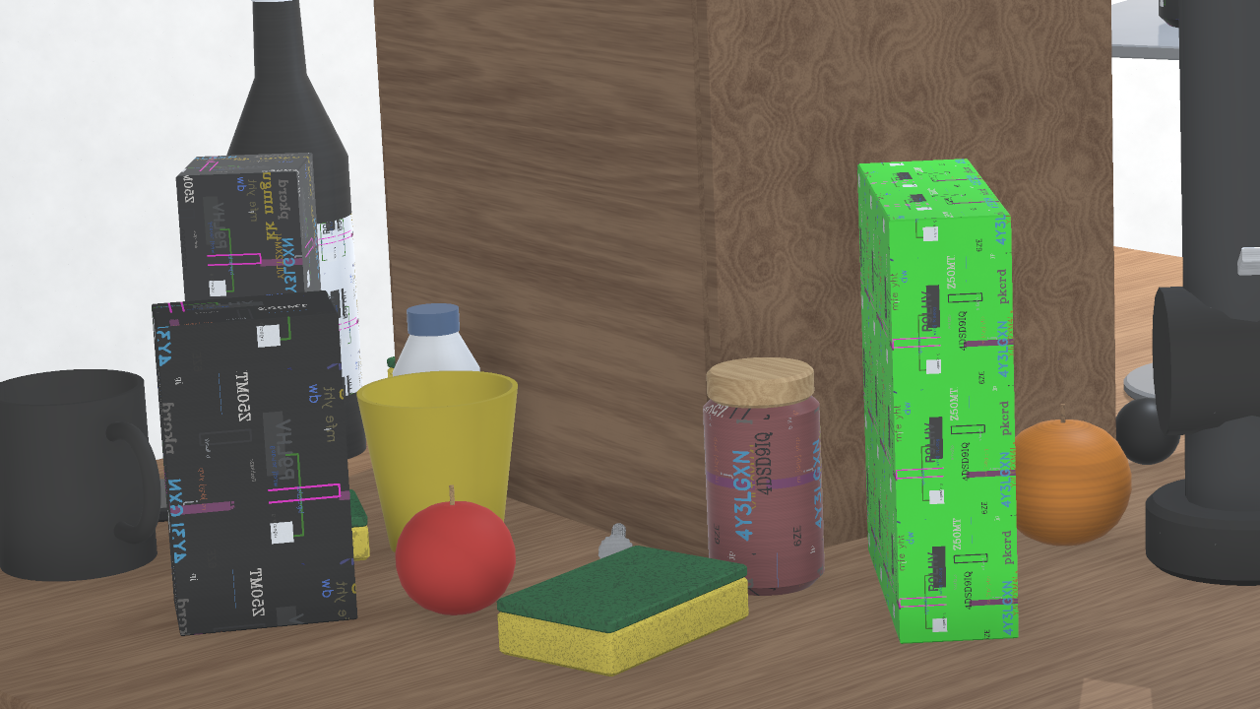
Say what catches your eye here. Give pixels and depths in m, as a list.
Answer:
- cup [438, 440]: 1.807 m
- box [939, 399]: 1.623 m

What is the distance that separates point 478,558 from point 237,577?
12.6 cm

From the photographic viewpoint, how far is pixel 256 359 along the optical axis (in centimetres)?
169.1

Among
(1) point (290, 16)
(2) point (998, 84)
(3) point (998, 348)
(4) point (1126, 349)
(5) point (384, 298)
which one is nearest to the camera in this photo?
(3) point (998, 348)

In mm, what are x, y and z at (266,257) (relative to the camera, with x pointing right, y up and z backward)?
(-208, 55, -1900)

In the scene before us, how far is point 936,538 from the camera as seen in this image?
5.375 feet

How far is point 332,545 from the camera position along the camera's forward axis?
171.9 centimetres

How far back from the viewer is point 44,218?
4687 millimetres

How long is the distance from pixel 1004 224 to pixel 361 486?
53.6 cm

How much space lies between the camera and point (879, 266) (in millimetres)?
1664

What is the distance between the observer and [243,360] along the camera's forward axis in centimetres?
169.0

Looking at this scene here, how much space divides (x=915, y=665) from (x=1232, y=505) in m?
0.221

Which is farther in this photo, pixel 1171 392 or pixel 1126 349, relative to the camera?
pixel 1126 349

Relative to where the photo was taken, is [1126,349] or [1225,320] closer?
[1225,320]

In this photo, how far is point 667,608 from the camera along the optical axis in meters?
1.646

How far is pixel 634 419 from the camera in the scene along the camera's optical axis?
72.08 inches

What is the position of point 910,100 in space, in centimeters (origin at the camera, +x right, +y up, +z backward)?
(15.2, 13.8, -180.8)

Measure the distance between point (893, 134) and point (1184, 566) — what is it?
11.13 inches
